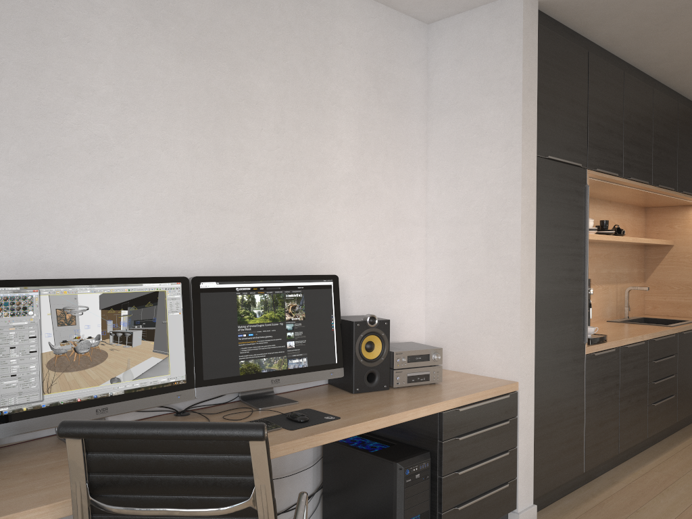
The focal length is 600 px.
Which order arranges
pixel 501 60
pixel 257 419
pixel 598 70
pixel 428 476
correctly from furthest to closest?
pixel 598 70 > pixel 501 60 > pixel 428 476 > pixel 257 419

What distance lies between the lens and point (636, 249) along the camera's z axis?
559 cm

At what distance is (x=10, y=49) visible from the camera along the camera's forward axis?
1933mm

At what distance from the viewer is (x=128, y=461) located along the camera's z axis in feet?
4.52

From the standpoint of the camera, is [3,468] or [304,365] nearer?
[3,468]

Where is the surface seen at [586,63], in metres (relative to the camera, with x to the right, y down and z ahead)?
(1.40, -1.14, 3.50)

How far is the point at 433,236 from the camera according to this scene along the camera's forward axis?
133 inches

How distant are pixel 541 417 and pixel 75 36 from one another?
276 centimetres

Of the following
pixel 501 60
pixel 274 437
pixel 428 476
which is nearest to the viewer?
pixel 274 437

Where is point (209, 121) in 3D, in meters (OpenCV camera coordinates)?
(-0.55, -0.56, 2.44)

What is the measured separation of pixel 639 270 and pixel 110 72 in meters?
5.09

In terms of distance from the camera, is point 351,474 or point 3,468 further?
point 351,474

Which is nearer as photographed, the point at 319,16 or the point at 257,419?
the point at 257,419

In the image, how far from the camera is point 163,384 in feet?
7.06

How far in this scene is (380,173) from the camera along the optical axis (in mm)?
3155

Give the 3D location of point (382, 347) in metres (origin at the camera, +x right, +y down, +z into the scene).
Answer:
(0.17, 0.41, 2.76)

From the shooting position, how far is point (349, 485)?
2637mm

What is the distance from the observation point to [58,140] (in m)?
2.04

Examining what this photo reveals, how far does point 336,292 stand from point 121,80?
1239 millimetres

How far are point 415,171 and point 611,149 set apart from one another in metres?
1.35

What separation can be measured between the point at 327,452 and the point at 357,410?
1.51ft

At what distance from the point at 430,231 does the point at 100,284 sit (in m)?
1.92

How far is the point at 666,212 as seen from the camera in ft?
18.4
